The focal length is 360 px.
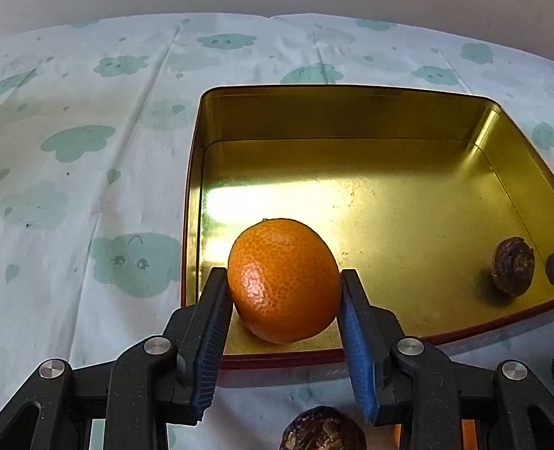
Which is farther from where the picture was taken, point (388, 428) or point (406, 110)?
point (406, 110)

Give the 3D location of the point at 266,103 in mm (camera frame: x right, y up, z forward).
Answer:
(-7, 83, 236)

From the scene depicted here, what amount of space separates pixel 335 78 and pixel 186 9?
357 mm

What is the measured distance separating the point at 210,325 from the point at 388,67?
362 millimetres

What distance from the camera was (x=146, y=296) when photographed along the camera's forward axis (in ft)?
0.617

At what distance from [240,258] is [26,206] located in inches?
8.05

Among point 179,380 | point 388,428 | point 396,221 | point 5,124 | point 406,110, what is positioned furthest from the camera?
point 5,124

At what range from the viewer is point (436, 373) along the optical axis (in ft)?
0.221

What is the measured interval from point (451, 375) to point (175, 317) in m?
0.070

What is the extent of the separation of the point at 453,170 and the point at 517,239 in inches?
3.51

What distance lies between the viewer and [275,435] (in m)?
0.149

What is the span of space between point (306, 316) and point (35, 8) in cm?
74.1

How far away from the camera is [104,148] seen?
255mm

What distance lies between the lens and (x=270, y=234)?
0.360 feet

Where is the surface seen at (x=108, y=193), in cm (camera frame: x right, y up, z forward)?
(-11.7, 1.9, 22.8)

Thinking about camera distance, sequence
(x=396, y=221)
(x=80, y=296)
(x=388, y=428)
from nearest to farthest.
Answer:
(x=388, y=428)
(x=80, y=296)
(x=396, y=221)

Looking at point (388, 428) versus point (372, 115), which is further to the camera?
point (372, 115)

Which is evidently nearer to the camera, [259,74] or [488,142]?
[488,142]

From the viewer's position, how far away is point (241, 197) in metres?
0.233

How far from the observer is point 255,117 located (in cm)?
24.4

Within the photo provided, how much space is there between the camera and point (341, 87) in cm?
23.3

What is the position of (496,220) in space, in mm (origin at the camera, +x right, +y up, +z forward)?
(163, -1, 232)

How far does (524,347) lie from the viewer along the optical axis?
0.569 feet
